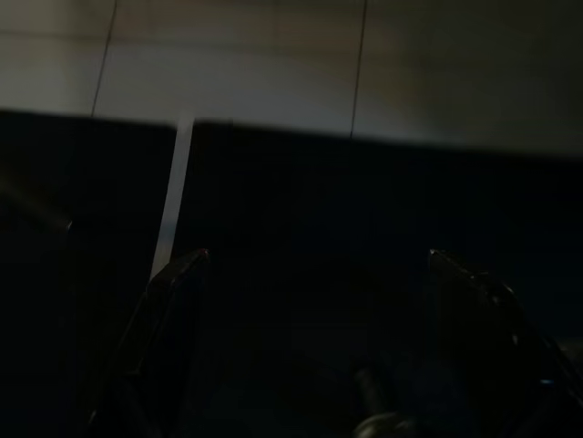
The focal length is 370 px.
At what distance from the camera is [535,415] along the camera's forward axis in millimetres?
66

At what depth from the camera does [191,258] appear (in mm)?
99

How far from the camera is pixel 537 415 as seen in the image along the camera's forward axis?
0.216 feet

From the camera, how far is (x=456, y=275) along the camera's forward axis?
0.09m

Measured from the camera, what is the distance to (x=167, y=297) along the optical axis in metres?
0.08

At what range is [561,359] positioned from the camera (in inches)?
2.60

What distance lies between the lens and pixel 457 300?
92 mm

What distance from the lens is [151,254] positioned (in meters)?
0.56

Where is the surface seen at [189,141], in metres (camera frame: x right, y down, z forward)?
(-0.169, -0.129, 0.605)

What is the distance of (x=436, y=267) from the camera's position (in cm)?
10.5
